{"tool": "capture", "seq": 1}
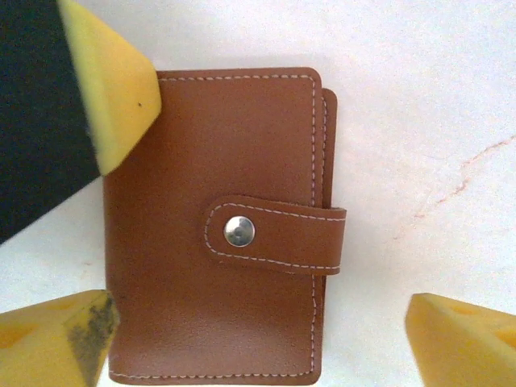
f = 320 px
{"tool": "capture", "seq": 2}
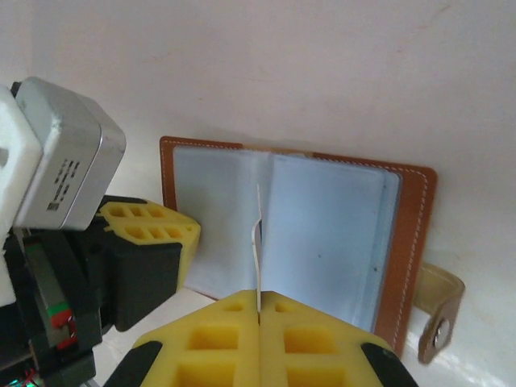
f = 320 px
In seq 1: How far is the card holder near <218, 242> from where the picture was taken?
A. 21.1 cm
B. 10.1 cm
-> B.
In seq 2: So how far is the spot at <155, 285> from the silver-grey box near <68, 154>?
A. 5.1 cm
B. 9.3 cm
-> B.
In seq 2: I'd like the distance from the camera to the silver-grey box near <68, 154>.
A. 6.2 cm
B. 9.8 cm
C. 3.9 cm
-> B.
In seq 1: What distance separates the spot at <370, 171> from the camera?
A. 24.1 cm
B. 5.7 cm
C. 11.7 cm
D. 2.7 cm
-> C.
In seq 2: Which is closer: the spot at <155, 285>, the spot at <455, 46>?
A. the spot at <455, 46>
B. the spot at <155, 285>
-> A.
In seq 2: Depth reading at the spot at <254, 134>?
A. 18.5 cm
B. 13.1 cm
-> A.
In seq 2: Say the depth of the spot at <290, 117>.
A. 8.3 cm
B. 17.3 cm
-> B.
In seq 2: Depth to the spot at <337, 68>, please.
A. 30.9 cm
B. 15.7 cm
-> B.
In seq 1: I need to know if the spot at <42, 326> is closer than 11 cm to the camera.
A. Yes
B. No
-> A.
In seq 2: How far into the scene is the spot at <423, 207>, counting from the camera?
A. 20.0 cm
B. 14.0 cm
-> B.
